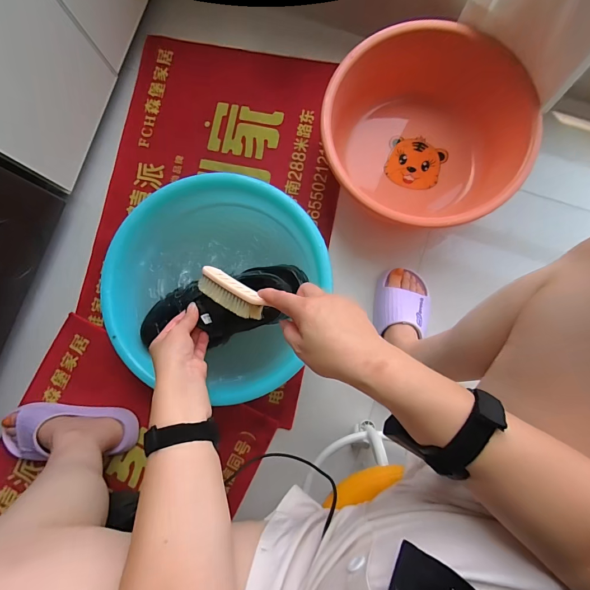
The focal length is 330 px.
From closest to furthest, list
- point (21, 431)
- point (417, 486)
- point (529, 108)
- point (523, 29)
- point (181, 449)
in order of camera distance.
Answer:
point (181, 449)
point (417, 486)
point (523, 29)
point (529, 108)
point (21, 431)

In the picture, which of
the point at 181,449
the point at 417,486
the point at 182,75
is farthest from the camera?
the point at 182,75

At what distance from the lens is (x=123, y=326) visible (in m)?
0.538

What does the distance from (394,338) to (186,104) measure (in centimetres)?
66.7

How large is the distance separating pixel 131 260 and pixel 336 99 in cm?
46.8

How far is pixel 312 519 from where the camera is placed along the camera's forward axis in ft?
1.279

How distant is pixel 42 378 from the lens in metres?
0.667

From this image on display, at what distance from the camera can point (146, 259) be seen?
1.934 ft

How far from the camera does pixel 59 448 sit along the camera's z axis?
52.7 cm

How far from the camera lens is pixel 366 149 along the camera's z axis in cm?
67.6

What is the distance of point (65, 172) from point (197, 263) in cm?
36.3

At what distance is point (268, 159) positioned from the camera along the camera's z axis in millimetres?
704

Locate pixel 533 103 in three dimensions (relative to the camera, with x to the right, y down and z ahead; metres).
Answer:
(0.401, -0.322, 0.548)

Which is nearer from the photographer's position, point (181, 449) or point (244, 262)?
point (181, 449)

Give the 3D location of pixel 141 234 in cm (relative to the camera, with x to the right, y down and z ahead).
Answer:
(-26.4, -10.3, 55.9)

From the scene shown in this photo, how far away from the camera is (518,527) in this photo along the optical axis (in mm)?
251

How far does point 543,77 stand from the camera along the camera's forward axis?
0.517 meters

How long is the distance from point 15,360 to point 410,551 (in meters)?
0.812

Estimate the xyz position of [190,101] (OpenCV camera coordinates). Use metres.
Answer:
(-0.232, -0.431, 0.722)

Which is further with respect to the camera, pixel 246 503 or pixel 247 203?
pixel 246 503

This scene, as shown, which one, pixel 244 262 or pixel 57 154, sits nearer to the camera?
pixel 244 262

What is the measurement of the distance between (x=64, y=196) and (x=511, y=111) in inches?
34.77

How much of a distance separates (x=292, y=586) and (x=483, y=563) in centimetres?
18.0
